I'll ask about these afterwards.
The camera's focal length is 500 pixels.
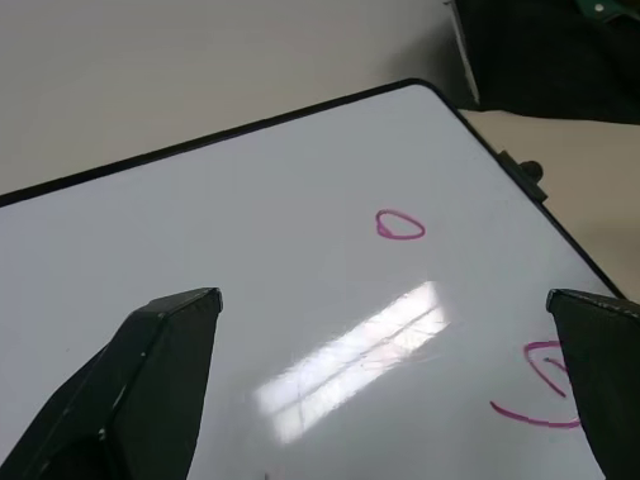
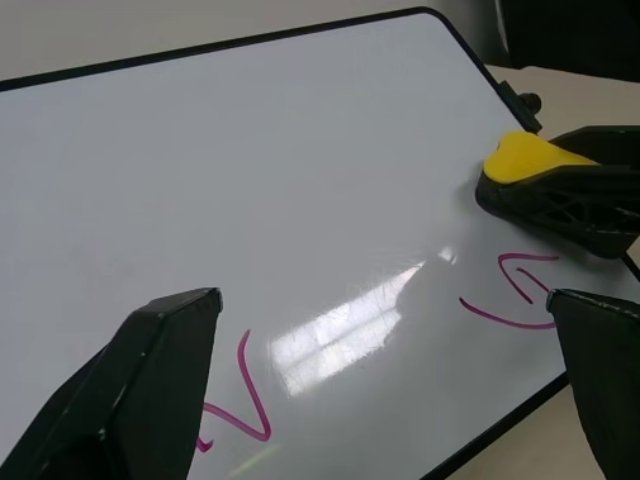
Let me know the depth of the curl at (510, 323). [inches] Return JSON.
{"result_in": 8.8}
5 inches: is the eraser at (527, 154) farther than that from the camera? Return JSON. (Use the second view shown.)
{"result": true}
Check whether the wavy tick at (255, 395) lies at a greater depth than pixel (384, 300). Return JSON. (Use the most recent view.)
{"result": false}
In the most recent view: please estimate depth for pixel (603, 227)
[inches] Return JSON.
{"result_in": 7.6}
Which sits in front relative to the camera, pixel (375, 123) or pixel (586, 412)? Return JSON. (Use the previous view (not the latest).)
{"result": "pixel (586, 412)"}
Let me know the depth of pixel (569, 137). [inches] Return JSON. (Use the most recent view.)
{"result_in": 8.6}
